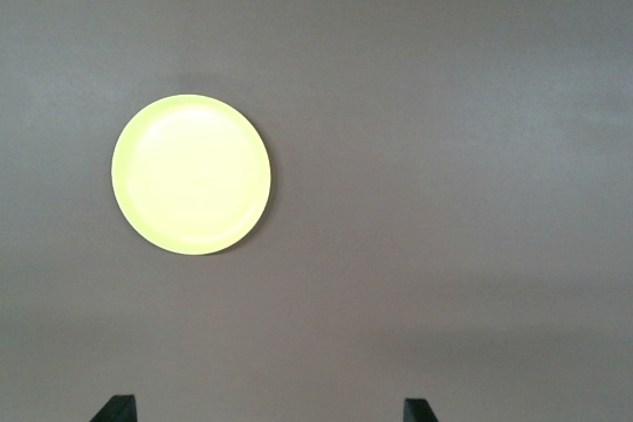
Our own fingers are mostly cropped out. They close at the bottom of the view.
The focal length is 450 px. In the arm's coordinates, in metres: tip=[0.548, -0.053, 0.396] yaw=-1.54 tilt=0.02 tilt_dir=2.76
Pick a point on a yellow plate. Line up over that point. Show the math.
Yellow plate: pixel (191, 166)
Spot straight below the gripper: (295, 250)
Offset right in the picture: about -0.122 m
Offset up in the picture: about 0.103 m
Picture right, in the arm's axes = (cos(yaw), sin(yaw)) = (cos(-1.54), sin(-1.54)) = (0.031, -1.000)
Picture up, in the arm's axes = (-sin(yaw), cos(yaw)) = (1.000, 0.031)
Move = offset right * picture right + offset up * picture up = -0.122 * (0.031, -1.000) + 0.103 * (1.000, 0.031) = (0.099, 0.125) m
Goal = tip + move = (0.548, -0.053) + (0.099, 0.125) = (0.647, 0.072) m
Distance to move = sqrt(0.099^2 + 0.125^2) = 0.159 m
Already lined up (within 0.02 m)? 0.159 >= 0.02, so no
